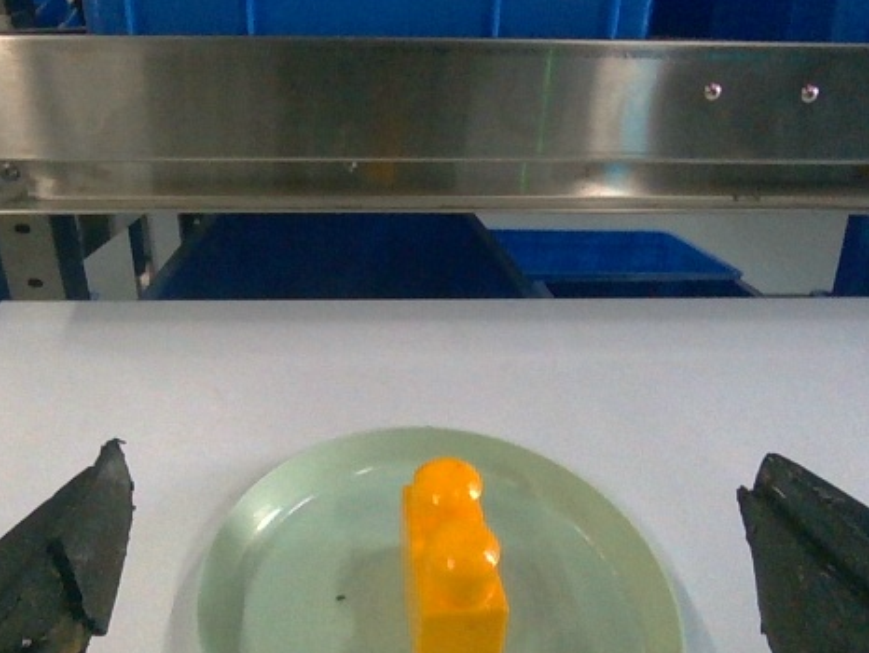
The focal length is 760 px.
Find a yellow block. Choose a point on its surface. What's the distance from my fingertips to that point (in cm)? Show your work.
Where the fingertips would meet: pixel (429, 496), depth: about 10.0 cm
Yellow block: pixel (454, 569), depth: about 25.7 cm
Ahead = object depth - fingertip depth = 25.7 - 10.0 = 15.7 cm
Right of the fingertips: about 2.2 cm
Down from the fingertips: about 6.1 cm
Total distance = sqrt(ahead^2 + right^2 + down^2) = sqrt(15.7^2 + 2.2^2 + 6.1^2) = 17.0 cm
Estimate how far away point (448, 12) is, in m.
0.409
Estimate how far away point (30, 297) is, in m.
0.656
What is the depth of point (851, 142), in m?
0.441
